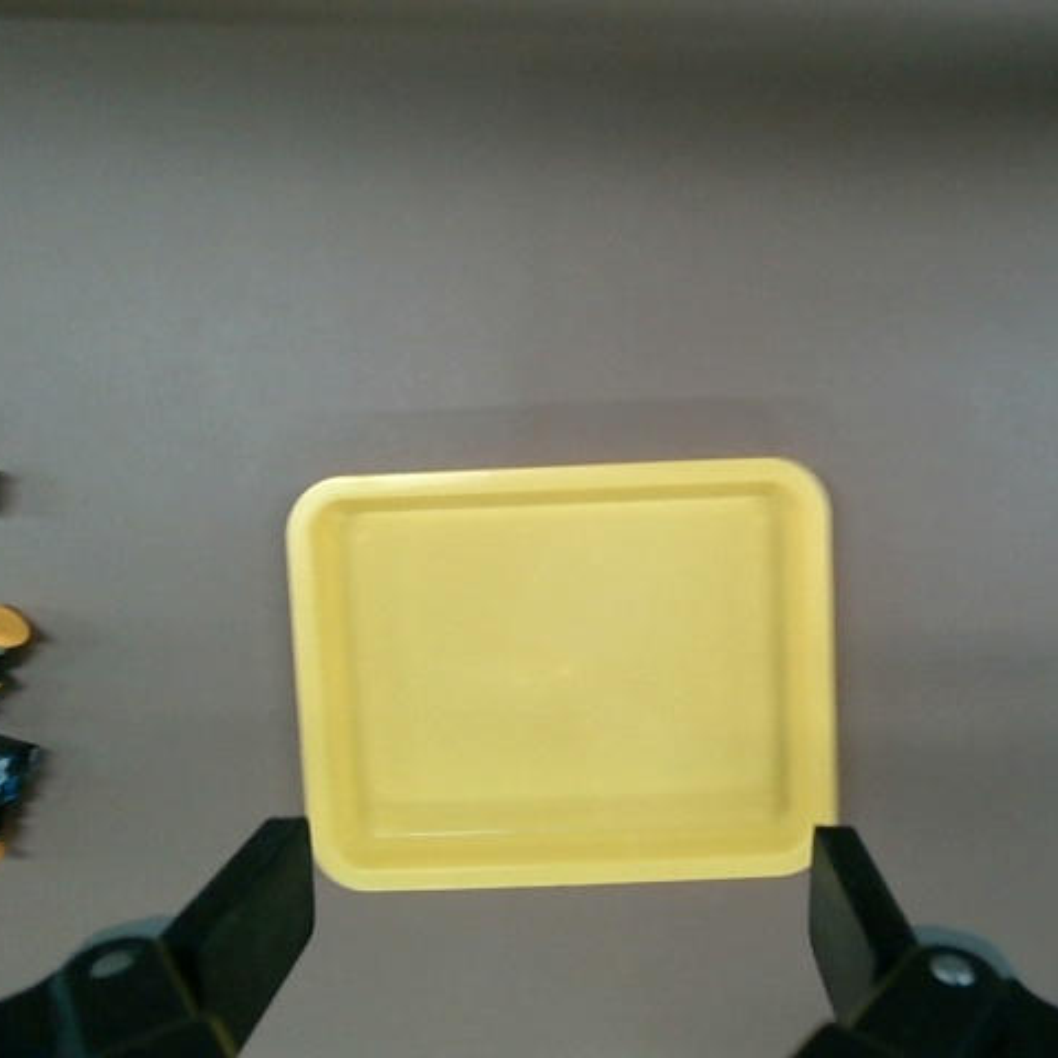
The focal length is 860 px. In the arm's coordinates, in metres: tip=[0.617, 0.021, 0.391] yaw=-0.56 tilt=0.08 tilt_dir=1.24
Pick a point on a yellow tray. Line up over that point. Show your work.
Yellow tray: at (565, 666)
Spot straight below the gripper: (617, 604)
Offset right in the image ≈ -0.035 m
Offset up in the image ≈ -0.041 m
Image right, in the arm's axes = (cos(yaw), sin(yaw)) = (cos(-0.56), sin(-0.56)) = (0.847, -0.531)
Image up, in the arm's axes = (-sin(yaw), cos(yaw)) = (0.531, 0.847)
Move = offset right × image right + offset up × image up = -0.035 × (0.847, -0.531) + (-0.041) × (0.531, 0.847) = (-0.051, -0.016) m
New position = tip + move = (0.617, 0.021) + (-0.051, -0.016) = (0.566, 0.005) m
Distance to move = √((-0.051)² + (-0.016)²) = 0.053 m
Lined up before the move (within 0.02 m)? 0.053 ≥ 0.02, so no
